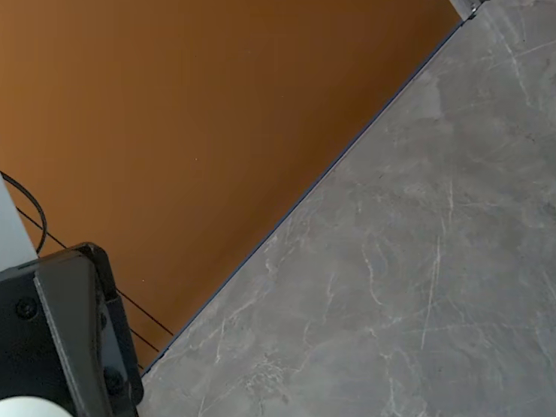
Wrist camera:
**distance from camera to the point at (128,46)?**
64.1 cm.

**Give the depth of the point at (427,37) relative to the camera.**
84.8 cm.

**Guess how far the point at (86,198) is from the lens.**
66.9 cm.

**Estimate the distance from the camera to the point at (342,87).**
80.7 cm.

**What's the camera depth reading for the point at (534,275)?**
51.9 cm.

